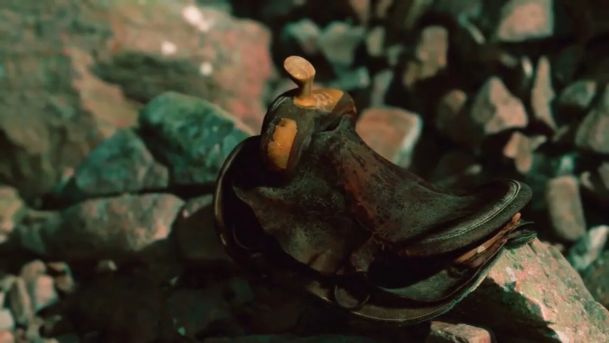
Query: The length of the gray rock at (x=116, y=170) is what? I need it in m.
Result: 0.23 metres.
Query: Give me the longest visible dimension of the reddish rock at (x=543, y=94). I need it in m.
Result: 0.16 metres.
